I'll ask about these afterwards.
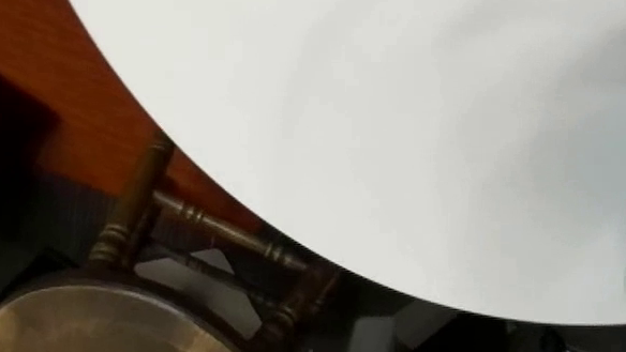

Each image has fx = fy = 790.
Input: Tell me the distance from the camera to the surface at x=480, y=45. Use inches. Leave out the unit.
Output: 17.6
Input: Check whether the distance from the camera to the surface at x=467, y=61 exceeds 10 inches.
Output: yes
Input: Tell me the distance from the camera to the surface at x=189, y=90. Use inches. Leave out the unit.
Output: 20.5
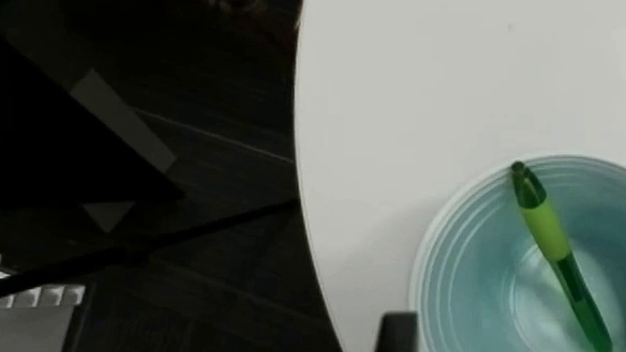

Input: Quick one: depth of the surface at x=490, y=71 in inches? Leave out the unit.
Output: 14.5
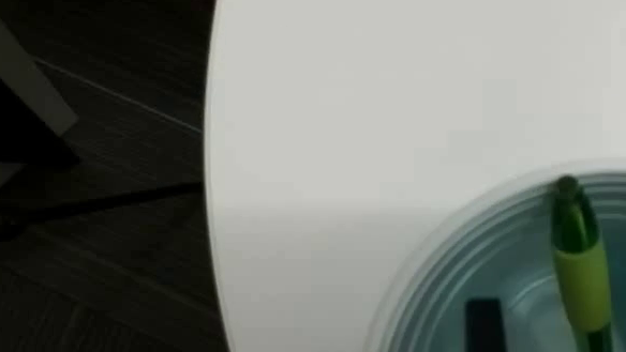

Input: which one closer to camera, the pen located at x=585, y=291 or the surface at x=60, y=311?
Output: pen located at x=585, y=291
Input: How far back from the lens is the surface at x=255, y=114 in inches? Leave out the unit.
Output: 11.4
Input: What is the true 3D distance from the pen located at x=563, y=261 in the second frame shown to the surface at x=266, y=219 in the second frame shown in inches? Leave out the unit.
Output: 36.4
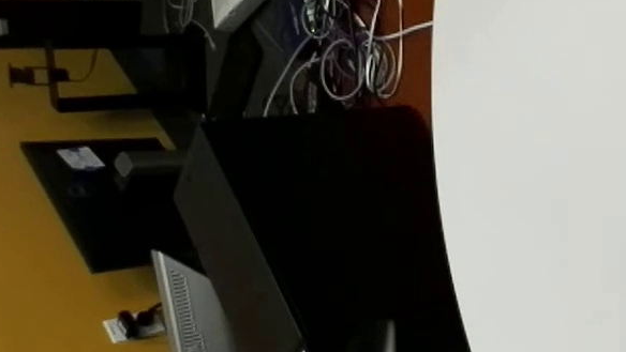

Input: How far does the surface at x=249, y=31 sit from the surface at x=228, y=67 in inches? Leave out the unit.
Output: 7.0
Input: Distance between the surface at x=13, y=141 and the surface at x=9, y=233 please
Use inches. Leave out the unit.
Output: 15.2
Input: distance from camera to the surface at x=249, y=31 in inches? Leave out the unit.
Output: 88.7
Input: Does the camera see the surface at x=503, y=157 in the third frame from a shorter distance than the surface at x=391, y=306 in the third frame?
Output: no
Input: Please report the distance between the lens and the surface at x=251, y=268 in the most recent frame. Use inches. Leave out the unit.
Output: 52.7
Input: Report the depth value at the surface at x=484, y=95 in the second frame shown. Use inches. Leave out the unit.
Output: 14.5
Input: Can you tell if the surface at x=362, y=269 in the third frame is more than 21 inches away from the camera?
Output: no
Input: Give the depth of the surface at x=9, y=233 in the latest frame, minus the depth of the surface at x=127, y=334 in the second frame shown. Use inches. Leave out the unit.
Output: 35.0
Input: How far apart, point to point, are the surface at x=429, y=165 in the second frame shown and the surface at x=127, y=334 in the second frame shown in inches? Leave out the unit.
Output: 38.0
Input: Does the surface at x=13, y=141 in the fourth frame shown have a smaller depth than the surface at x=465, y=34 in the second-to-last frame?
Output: no
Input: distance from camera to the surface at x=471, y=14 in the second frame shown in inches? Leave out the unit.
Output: 14.8
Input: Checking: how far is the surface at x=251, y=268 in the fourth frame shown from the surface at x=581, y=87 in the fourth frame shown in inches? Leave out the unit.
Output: 42.3
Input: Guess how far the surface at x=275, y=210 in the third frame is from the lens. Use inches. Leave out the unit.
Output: 11.1
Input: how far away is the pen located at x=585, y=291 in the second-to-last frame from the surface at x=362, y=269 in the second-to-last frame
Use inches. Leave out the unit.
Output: 4.8
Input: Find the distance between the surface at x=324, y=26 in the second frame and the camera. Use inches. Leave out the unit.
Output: 15.9
